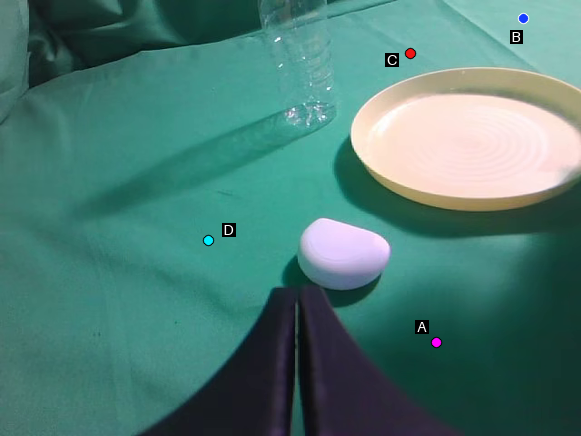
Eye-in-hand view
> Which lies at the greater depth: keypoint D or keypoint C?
Keypoint C
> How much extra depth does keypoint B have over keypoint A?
Approximately 24.7 cm
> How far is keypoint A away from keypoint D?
Approximately 18.4 cm
